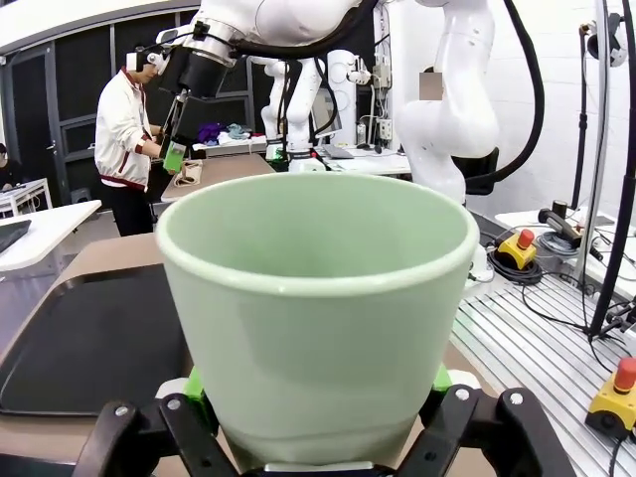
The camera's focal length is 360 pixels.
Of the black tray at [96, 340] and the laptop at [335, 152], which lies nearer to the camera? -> black tray
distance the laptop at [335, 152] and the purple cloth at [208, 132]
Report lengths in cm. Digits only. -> 201.9
